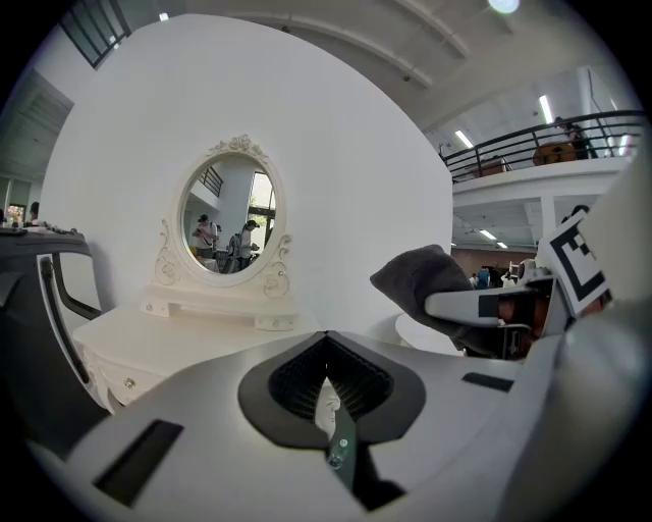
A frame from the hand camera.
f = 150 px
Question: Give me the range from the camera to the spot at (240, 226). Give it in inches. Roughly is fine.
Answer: 26 inches

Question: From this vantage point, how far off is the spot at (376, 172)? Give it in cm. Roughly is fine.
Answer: 84 centimetres

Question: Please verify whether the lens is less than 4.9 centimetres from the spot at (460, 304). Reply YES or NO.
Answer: NO

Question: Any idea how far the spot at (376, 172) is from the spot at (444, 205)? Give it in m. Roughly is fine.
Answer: 0.79 metres

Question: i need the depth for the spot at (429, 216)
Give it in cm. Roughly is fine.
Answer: 104 centimetres

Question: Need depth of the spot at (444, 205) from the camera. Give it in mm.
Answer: 1111 millimetres

